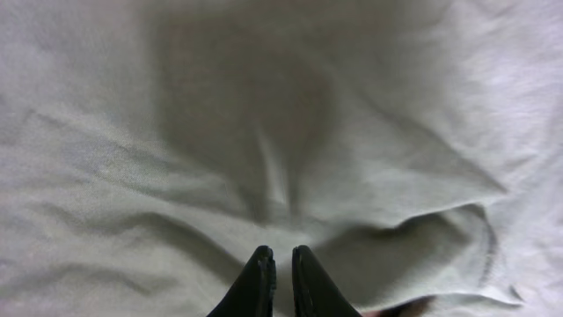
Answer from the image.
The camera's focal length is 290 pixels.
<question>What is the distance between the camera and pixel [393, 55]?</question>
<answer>10.7 centimeters or so.</answer>
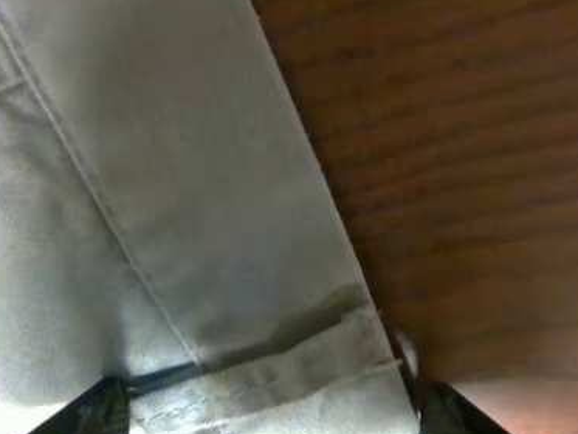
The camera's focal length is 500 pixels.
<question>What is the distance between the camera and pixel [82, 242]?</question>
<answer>9.0 centimeters or so.</answer>
